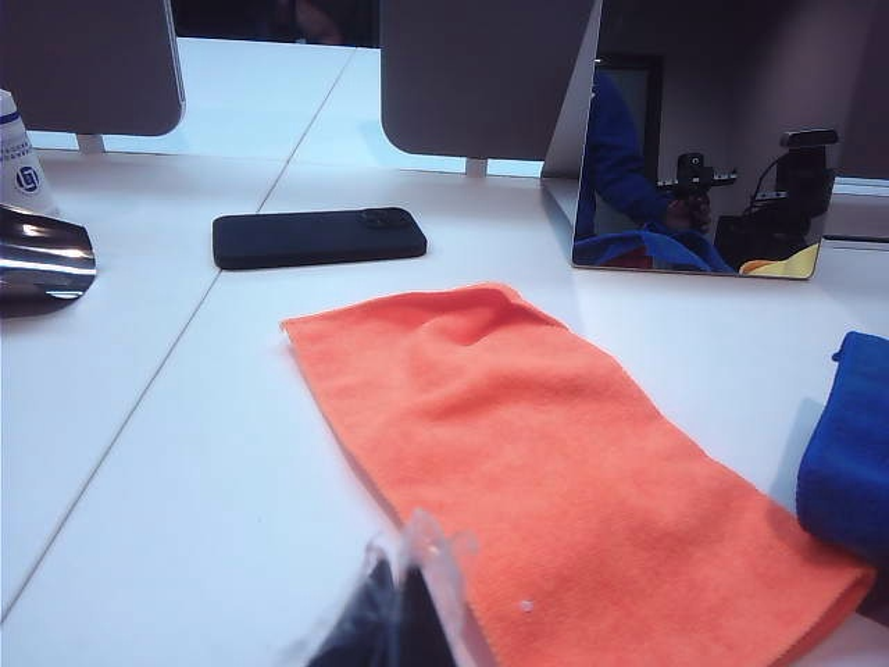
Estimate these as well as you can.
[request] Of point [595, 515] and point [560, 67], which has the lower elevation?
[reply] point [595, 515]
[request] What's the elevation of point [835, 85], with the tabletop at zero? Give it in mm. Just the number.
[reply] 141
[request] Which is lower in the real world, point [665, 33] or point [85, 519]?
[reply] point [85, 519]
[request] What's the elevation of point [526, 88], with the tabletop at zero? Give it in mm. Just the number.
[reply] 91
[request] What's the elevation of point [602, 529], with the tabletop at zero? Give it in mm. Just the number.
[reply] 19
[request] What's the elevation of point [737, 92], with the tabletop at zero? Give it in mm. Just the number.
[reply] 131
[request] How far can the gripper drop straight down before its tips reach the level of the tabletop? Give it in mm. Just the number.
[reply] 137
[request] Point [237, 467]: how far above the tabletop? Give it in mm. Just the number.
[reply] 0
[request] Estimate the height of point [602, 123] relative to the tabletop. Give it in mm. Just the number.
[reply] 104
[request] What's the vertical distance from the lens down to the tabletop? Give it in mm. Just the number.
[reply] 221
